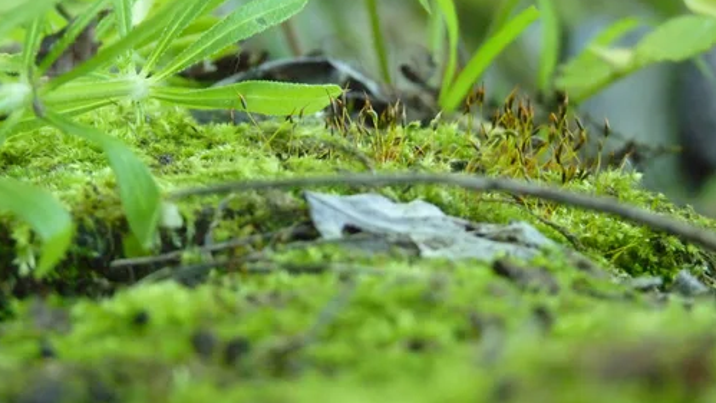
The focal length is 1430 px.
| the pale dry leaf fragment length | 3.4 centimeters |
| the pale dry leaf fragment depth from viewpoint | 19.4 centimeters |
